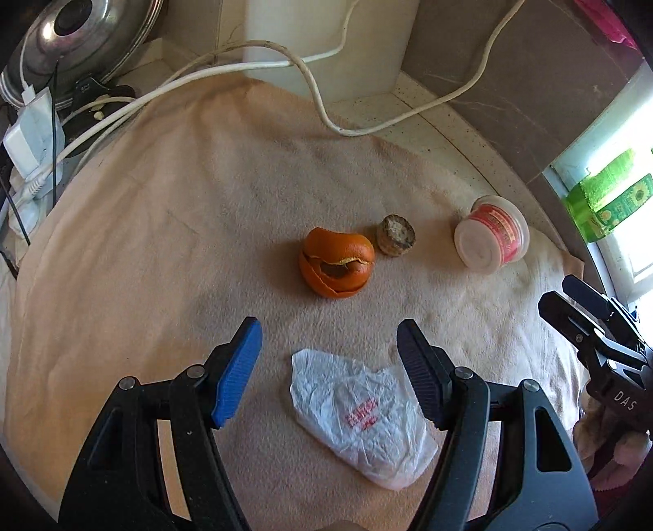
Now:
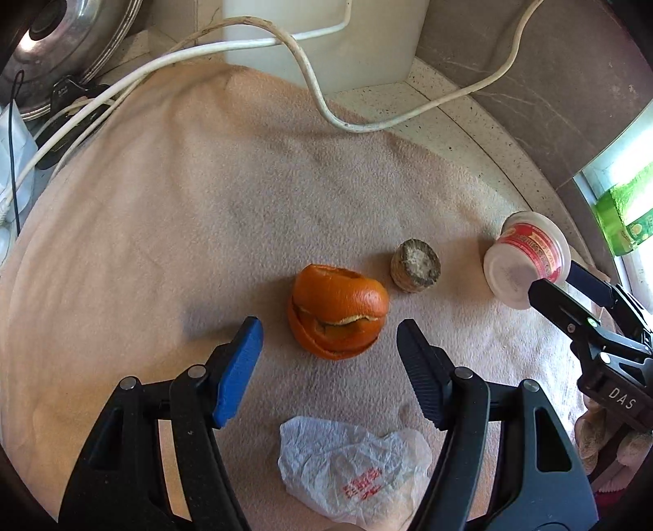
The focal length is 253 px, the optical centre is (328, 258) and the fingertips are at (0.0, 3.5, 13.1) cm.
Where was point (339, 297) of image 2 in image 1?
[339, 245]
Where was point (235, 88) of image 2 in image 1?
[253, 98]
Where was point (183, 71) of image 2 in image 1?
[205, 80]
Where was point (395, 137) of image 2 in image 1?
[380, 139]
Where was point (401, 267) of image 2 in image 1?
[384, 233]
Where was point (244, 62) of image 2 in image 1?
[261, 77]
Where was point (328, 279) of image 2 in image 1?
[330, 233]
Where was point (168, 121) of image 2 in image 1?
[195, 120]
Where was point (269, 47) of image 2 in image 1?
[283, 68]
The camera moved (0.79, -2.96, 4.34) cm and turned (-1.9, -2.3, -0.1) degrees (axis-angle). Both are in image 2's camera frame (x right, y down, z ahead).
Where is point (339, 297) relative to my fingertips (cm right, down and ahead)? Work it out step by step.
Match in image 1: (339, 245)
Lens distortion: small
Without the rotation = (339, 245) rotated by (1.9, 2.3, 0.1) degrees = (349, 237)
Shift in y = 237 - 297 = -60 px
Pixels from centre = 237 - 258 = -21 px
Depth = (focal length * move down - pixels from centre * move ahead) / shift = (253 * (-2.96) - (-21) * 4.34) / (-60) = (-748.88 - (-91.14)) / (-60) = -657.74 / (-60) = 11.0 cm
Right of the camera = (x - centre x) * depth / focal length = (339 - 328) * 11.0 / 253 = 0.5 cm
Down from the camera = (y - centre y) * depth / focal length = (297 - 258) * 11.0 / 253 = 1.7 cm
Offset = (right, down, depth) - fingertips = (0.5, 1.7, 11.0) - (0.0, 3.5, 13.1) = (0.5, -1.8, -2.1) cm
Between the fingers? no
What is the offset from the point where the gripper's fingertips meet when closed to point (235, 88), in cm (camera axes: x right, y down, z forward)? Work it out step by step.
Match in image 1: (253, 98)
Lens distortion: too large to triangulate
Estimated depth ~ 15.1 cm
Right of the camera ~ -7.1 cm
Down from the camera ~ -13.0 cm
Offset = (right, down, depth) - fingertips = (-7.1, -13.0, 15.1) - (0.0, 3.5, 13.1) = (-7.1, -16.5, 2.0) cm
Between the fingers? no
